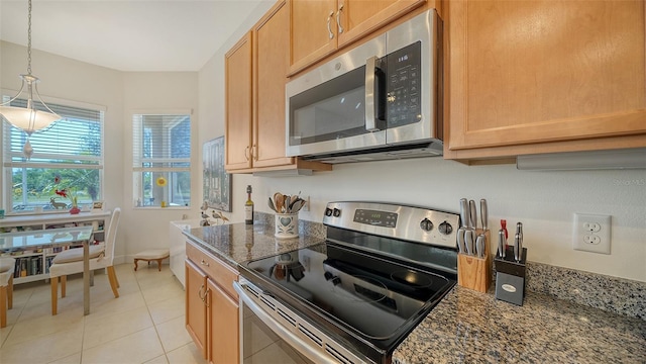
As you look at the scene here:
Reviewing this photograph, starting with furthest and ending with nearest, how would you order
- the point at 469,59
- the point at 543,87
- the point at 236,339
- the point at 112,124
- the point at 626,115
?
the point at 112,124
the point at 236,339
the point at 469,59
the point at 543,87
the point at 626,115

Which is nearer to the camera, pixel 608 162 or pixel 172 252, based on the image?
pixel 608 162

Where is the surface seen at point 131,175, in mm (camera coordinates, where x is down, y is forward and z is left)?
(-101, 3672, 2950)

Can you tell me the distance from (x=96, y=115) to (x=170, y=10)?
2.28 m

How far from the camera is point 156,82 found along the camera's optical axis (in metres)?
3.71

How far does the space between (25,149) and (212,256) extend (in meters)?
3.21

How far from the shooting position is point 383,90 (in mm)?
861

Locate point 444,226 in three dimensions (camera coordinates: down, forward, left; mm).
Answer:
(183, 971, -496)

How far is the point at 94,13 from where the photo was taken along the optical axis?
2367 millimetres

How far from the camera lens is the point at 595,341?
56 centimetres

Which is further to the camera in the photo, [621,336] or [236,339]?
[236,339]

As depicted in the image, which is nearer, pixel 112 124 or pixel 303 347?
pixel 303 347

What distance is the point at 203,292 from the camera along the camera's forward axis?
1481 mm

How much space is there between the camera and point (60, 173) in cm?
323

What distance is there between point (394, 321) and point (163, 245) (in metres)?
4.12

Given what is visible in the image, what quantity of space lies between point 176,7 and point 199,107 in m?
1.56

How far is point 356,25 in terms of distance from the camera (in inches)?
38.4

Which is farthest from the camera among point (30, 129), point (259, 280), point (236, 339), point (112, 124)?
point (112, 124)

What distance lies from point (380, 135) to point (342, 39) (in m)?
0.48

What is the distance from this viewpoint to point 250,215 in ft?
6.79

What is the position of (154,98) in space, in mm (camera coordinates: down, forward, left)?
(-1298, 3711, 2619)

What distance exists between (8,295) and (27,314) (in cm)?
36

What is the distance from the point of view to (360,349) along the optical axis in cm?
57
